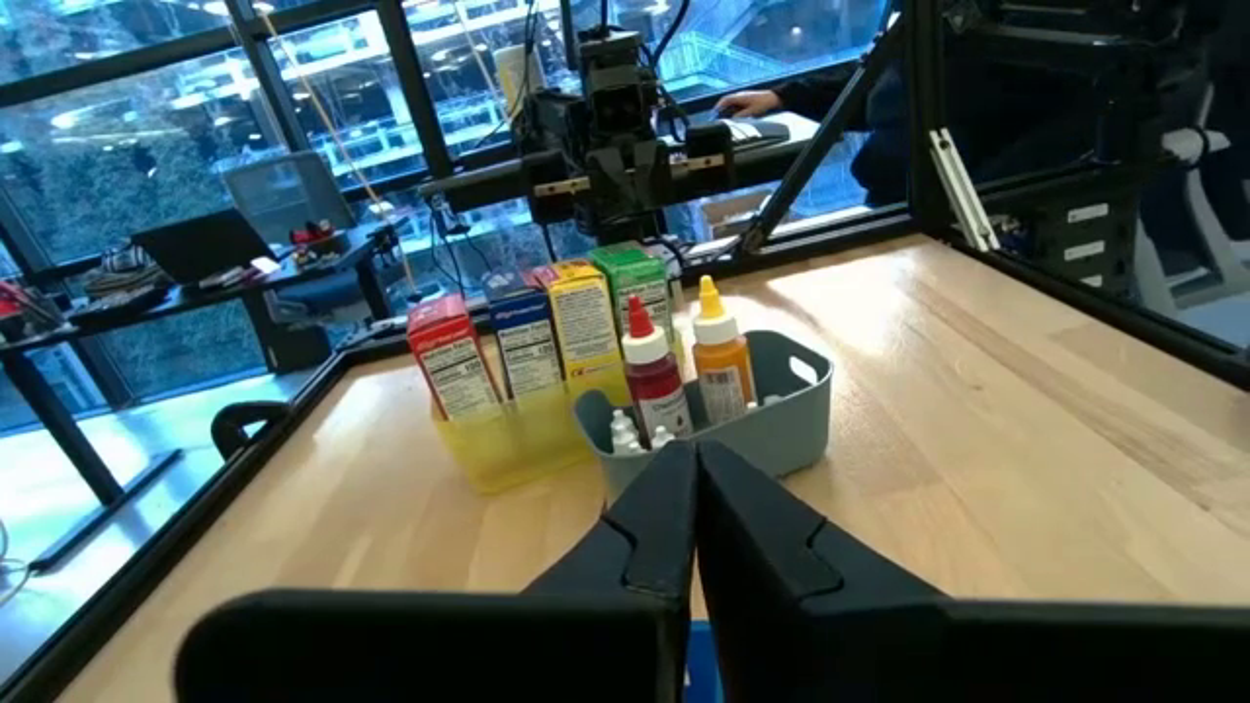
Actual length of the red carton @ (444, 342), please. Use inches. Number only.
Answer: 3.3
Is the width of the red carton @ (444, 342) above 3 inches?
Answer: nope
